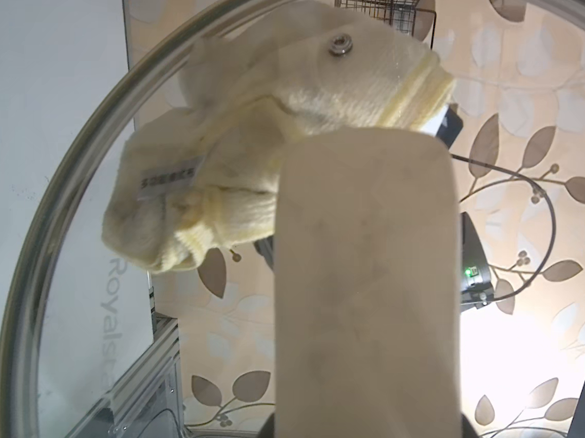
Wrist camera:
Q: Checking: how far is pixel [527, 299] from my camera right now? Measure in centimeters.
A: About 63.3 cm.
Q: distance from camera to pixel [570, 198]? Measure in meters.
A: 0.575 m from the camera.
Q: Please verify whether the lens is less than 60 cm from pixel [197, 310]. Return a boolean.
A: false
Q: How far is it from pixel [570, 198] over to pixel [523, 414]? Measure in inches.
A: My estimate is 19.2 in.
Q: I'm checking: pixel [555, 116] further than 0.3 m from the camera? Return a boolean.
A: true
